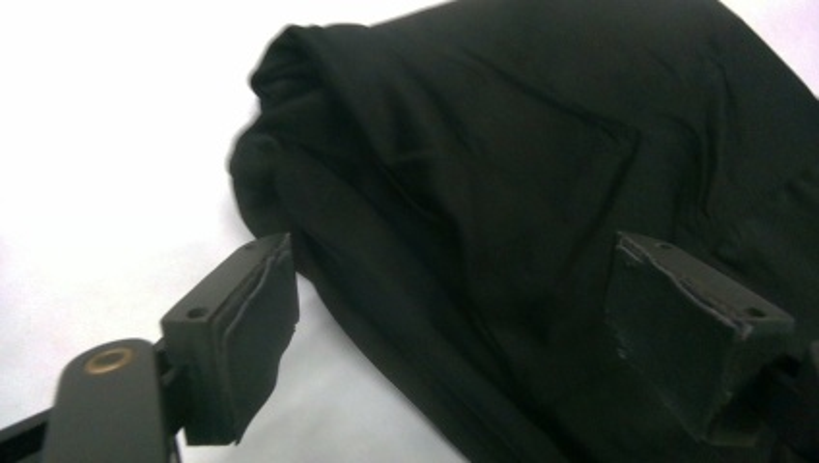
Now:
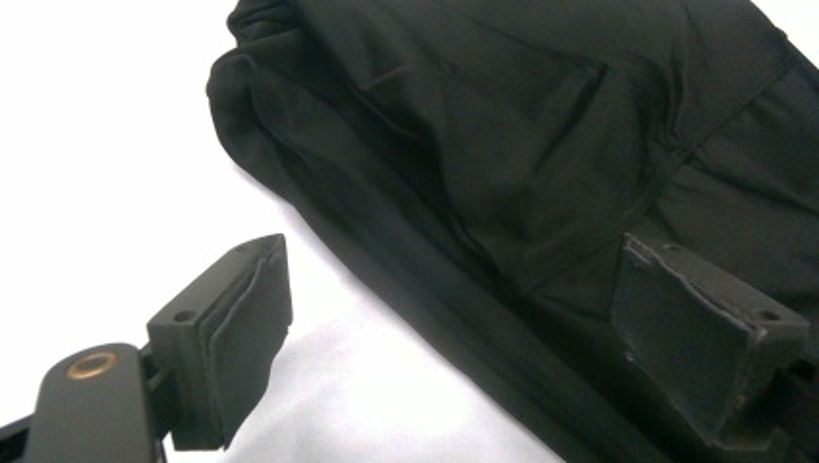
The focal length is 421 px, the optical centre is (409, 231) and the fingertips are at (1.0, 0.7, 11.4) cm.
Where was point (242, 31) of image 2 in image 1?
[265, 90]
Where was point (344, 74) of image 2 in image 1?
[367, 143]
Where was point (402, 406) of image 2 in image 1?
out of view
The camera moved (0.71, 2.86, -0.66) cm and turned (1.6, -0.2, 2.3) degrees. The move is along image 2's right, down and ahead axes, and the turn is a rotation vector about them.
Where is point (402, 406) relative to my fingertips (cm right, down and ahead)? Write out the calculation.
Same point in image 1: out of view, so can't triangulate
Estimated depth ≈ 12.2 cm
Right of the camera = (x − centre x) × depth / focal length = (402 − 409) × 12.2 / 421 = -0.2 cm
Down from the camera = (y − centre y) × depth / focal length = (406 − 231) × 12.2 / 421 = 5.1 cm
Offset = (right, down, depth) − fingertips = (-0.2, 5.1, 12.2) − (1.0, 0.7, 11.4) = (-1.2, 4.4, 0.8) cm
Between the fingers? no
